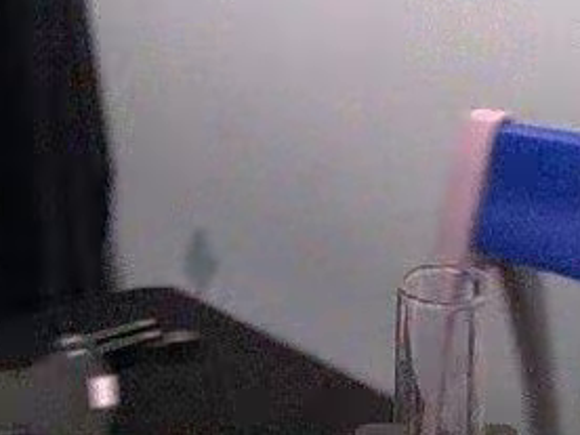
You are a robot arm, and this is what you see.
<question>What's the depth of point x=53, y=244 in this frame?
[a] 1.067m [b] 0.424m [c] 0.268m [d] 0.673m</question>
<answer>[a] 1.067m</answer>
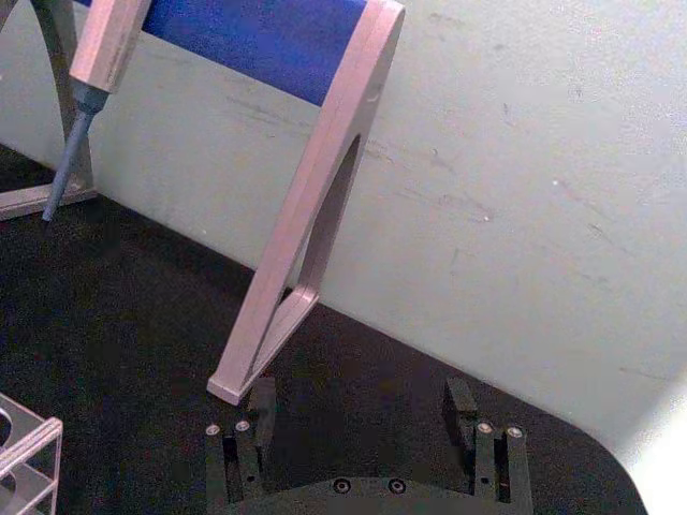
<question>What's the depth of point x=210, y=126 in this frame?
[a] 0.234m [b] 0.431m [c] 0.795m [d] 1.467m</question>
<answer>[b] 0.431m</answer>
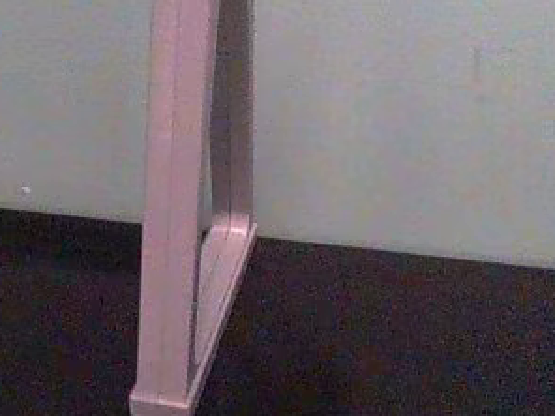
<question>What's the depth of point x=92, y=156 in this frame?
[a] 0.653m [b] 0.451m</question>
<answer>[b] 0.451m</answer>
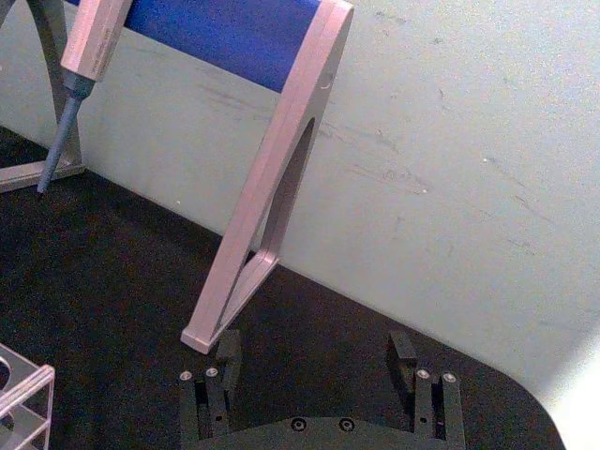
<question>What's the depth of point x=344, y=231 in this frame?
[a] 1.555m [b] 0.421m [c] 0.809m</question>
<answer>[b] 0.421m</answer>
